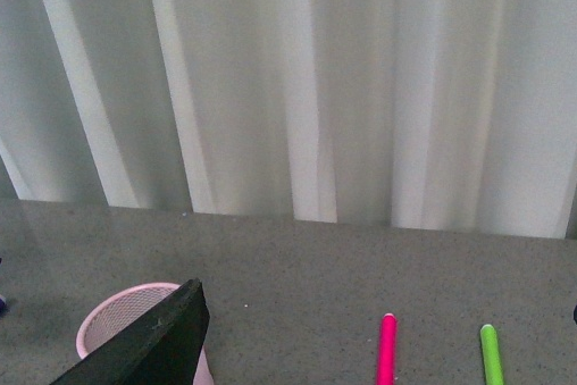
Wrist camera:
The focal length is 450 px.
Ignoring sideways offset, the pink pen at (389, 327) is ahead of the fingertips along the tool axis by 25.5 centimeters.
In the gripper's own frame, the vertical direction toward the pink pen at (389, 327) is down.
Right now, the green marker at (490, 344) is 38.1 centimeters from the gripper tips.
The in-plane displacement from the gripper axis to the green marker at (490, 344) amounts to 12.9 centimeters to the right and 27.5 centimeters down.
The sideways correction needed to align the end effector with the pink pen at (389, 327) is 3.3 centimeters to the right.
